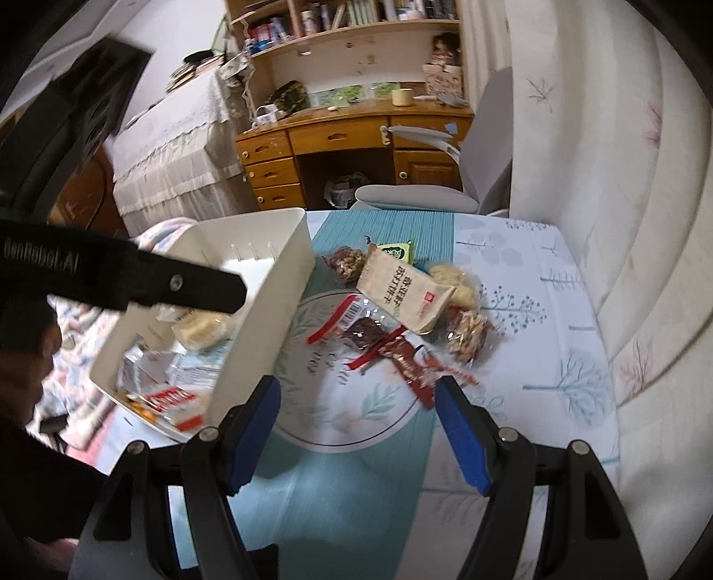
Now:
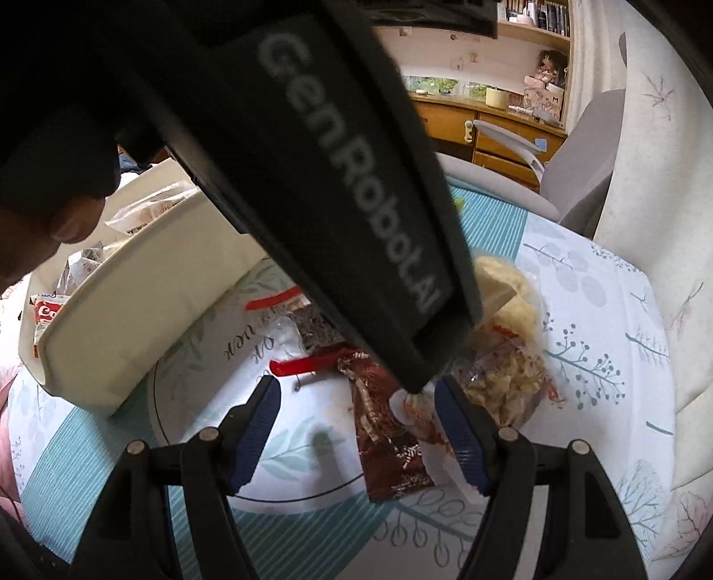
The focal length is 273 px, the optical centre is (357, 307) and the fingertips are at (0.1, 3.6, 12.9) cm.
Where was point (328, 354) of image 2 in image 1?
[373, 349]
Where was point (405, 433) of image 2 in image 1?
[427, 371]
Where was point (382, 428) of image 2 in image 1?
[417, 372]
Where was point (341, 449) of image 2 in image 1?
[400, 392]
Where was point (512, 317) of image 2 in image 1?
[458, 298]
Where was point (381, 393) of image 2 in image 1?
[409, 356]
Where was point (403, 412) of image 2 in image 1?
[423, 361]
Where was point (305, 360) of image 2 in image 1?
[363, 356]
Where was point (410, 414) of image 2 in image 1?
[426, 362]
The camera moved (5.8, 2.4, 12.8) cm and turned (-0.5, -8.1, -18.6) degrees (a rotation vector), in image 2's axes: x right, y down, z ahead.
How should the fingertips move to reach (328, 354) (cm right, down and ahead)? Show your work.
Match in image 1: (373, 349)
Lens distortion: small
Corrected for the turn = (373, 349) rotated by (0.5, 8.1, 18.6) degrees = (397, 356)
Parallax in x = 397 - 328 = 69 px
Pixels from centre = 397 - 357 = 40 px
Depth = (focal length * move right - pixels from centre * move ahead) / parallax = (273 * 5.8 - 40 * 12.8) / 69 = (1583.4 - 512) / 69 = 1071.4 / 69 = 15.5 cm
Right of the camera = (x - centre x) * depth / focal length = (328 - 357) * 15.5 / 273 = -1.6 cm
Down from the camera = (y - centre y) * depth / focal length = (354 - 307) * 15.5 / 273 = 2.7 cm
Offset = (right, down, depth) - fingertips = (-1.6, 2.7, 15.5) - (0.1, 3.6, 12.9) = (-1.7, -0.9, 2.6) cm
Between the fingers? no
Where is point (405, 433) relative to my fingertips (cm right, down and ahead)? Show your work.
Match in image 1: (427, 371)
Lens distortion: small
Corrected for the turn = (427, 371) rotated by (0.5, 8.1, 18.6) degrees = (444, 397)
Parallax in x = 444 - 405 = 39 px
Pixels from centre = 444 - 357 = 87 px
Depth = (focal length * move right - pixels from centre * move ahead) / parallax = (273 * 5.8 - 87 * 12.8) / 39 = (1583.4 - 1113.6) / 39 = 469.8 / 39 = 12.0 cm
Right of the camera ≈ 2.3 cm
Down from the camera ≈ 6.0 cm
Offset = (right, down, depth) - fingertips = (2.3, 6.0, 12.0) - (0.1, 3.6, 12.9) = (2.2, 2.4, -0.9) cm
Between the fingers? no
